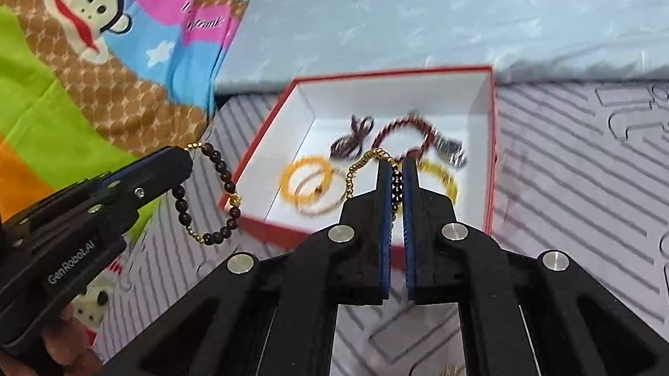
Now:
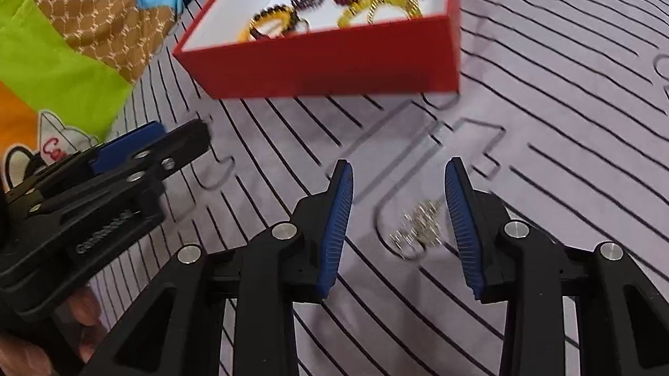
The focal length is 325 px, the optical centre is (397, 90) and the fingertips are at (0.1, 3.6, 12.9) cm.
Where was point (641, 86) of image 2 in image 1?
[642, 268]
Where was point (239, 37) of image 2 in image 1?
[279, 185]
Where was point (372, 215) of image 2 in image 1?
[407, 373]
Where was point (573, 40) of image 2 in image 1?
[591, 225]
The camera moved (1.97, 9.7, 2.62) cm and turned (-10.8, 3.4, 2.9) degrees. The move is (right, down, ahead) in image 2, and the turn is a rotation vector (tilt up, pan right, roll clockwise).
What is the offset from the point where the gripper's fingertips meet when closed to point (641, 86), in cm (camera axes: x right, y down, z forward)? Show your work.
Match in image 1: (642, 268)
Lens distortion: too large to triangulate
Depth ≈ 17.7 cm
Right of the camera ≈ 16.8 cm
Down from the camera ≈ -0.2 cm
Offset = (right, down, depth) - fingertips = (16.8, -0.2, 17.7) - (0.1, 3.6, 12.9) = (16.7, -3.8, 4.8) cm
Would closing now pinch that exact spot? no
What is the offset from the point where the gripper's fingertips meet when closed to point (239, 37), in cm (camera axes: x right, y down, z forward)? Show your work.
Match in image 1: (279, 185)
Lens distortion: too large to triangulate
Depth ≈ 31.1 cm
Right of the camera ≈ -16.7 cm
Down from the camera ≈ -5.6 cm
Offset = (right, down, depth) - fingertips = (-16.7, -5.6, 31.1) - (0.1, 3.6, 12.9) = (-16.8, -9.2, 18.2) cm
Would closing now pinch that exact spot? no
